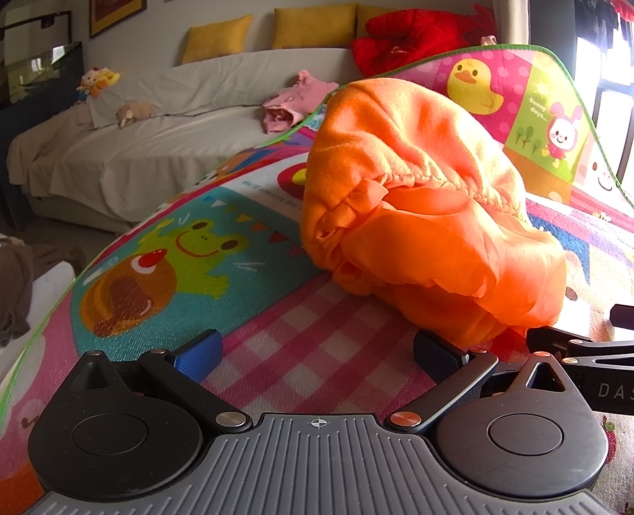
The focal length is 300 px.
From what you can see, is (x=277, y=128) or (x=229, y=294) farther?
(x=277, y=128)

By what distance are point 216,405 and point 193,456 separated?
20 mm

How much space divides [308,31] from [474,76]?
0.978m

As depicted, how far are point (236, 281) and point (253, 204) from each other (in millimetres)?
108

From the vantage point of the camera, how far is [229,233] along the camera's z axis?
9.26 inches

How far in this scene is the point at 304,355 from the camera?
0.490 feet

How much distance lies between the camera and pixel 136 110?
119.8 centimetres

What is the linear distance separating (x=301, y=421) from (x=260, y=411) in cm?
7.3

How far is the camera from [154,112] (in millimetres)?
1270

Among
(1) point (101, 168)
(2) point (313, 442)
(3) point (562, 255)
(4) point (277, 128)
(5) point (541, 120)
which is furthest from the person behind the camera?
(1) point (101, 168)

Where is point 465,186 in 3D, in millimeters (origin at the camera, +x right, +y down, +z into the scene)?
(93, -47, 166)

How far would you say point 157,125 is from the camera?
102.9 cm

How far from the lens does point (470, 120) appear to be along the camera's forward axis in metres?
0.206

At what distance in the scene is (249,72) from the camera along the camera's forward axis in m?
1.140

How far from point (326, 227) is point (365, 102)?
108mm

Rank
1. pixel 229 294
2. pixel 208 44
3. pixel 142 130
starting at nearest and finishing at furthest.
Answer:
pixel 229 294, pixel 142 130, pixel 208 44

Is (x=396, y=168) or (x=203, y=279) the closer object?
(x=396, y=168)

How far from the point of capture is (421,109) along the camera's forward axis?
0.193 metres

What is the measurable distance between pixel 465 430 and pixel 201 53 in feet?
5.800

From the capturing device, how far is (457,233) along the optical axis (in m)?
0.116

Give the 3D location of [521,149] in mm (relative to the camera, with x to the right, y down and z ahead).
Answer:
(420, -228, 471)

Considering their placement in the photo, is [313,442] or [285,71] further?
[285,71]

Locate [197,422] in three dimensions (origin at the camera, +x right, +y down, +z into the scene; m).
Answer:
(-0.030, 0.041, 0.062)
